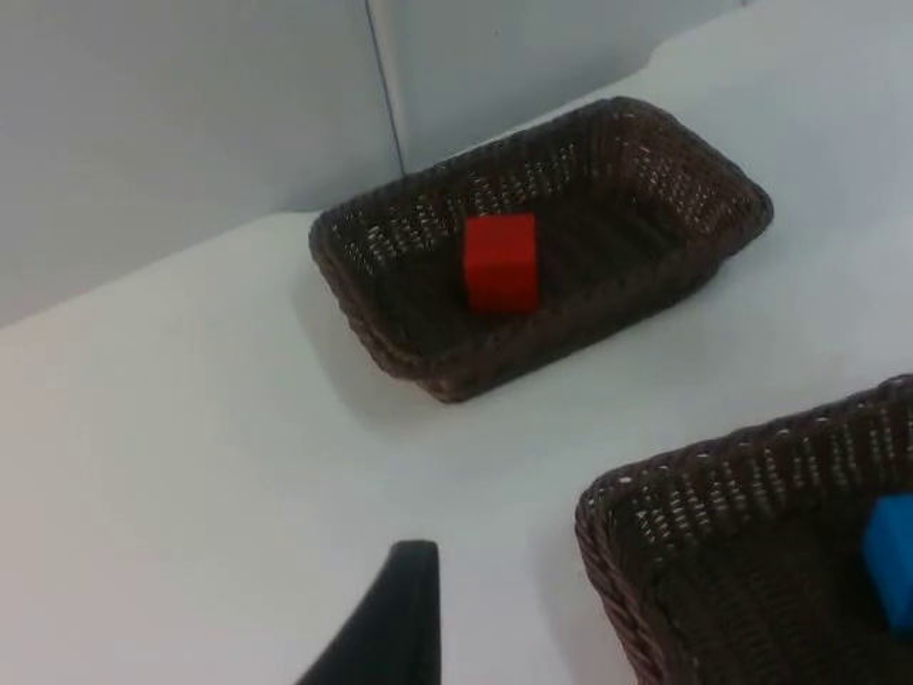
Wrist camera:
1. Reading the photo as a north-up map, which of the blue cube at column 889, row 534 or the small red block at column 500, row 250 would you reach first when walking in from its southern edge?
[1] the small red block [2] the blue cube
2
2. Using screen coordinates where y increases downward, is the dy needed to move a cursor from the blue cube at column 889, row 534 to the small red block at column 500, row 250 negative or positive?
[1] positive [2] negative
2
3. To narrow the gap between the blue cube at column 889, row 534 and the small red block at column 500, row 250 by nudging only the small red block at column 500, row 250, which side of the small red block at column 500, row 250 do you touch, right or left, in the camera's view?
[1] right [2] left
2
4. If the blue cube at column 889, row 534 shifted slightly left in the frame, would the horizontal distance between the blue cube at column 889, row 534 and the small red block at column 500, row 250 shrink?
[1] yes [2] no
1
